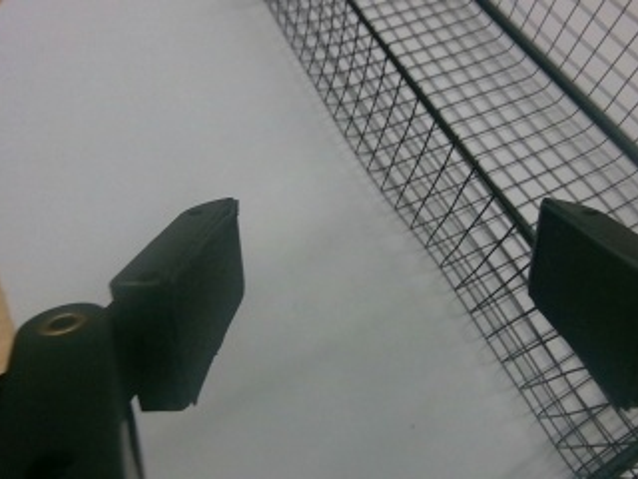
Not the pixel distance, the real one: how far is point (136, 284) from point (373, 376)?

14.2 cm

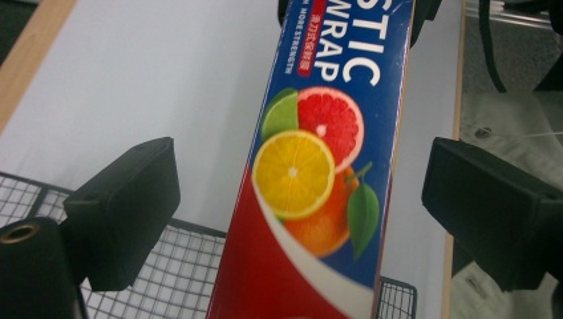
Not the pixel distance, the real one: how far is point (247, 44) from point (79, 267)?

33.6 cm

